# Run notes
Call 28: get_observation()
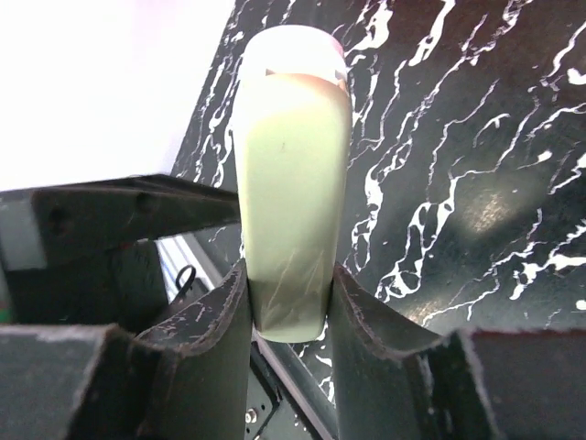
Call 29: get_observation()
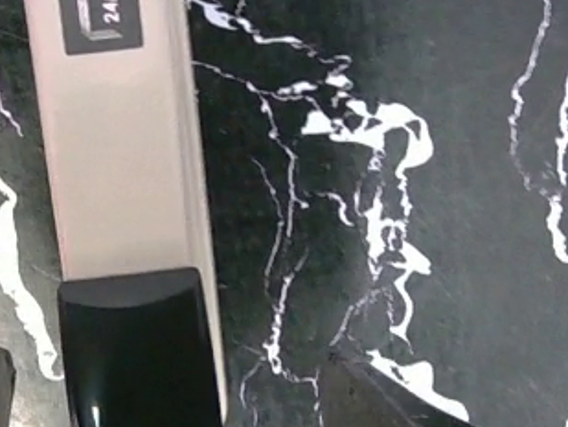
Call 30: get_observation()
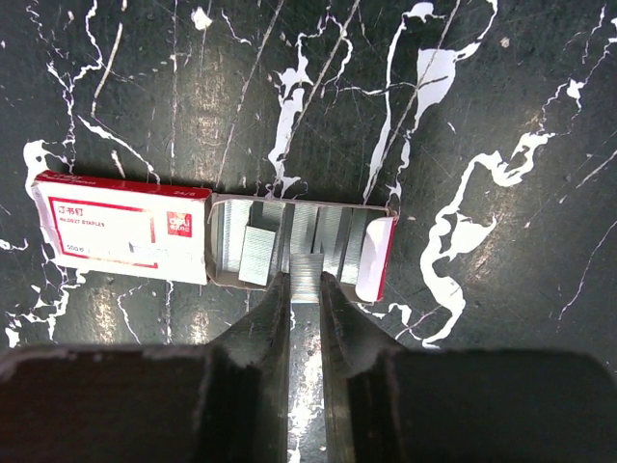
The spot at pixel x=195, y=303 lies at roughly 17.8 centimeters from the camera.
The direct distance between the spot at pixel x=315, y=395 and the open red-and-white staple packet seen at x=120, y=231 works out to 12.5 centimeters.
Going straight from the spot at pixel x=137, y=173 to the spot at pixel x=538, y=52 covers 15.0 centimeters.
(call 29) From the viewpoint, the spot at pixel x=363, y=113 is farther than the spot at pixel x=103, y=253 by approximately 5.0 centimeters.
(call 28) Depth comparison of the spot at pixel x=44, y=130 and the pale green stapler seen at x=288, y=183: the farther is the spot at pixel x=44, y=130.
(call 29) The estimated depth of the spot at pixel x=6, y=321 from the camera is 17.1 centimeters.
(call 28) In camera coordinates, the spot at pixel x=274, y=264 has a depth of 11.2 centimeters.
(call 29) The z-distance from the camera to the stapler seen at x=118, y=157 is 12.2 centimeters.
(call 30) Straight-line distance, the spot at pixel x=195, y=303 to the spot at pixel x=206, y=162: 7.0 centimeters.
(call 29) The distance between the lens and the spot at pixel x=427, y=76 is 17.4 centimeters.
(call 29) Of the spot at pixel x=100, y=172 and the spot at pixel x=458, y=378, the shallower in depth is the spot at pixel x=100, y=172.
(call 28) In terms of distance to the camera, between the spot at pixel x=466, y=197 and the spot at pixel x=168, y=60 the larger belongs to the spot at pixel x=168, y=60.
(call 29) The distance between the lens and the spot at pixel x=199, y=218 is 13.0 centimeters.
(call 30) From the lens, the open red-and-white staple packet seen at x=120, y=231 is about 15.0 centimeters away.
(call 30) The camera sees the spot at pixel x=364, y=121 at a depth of 13.4 centimeters.
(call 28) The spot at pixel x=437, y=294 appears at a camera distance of 26.2 centimeters.
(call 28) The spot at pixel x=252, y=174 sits 8.9 centimeters from the camera.
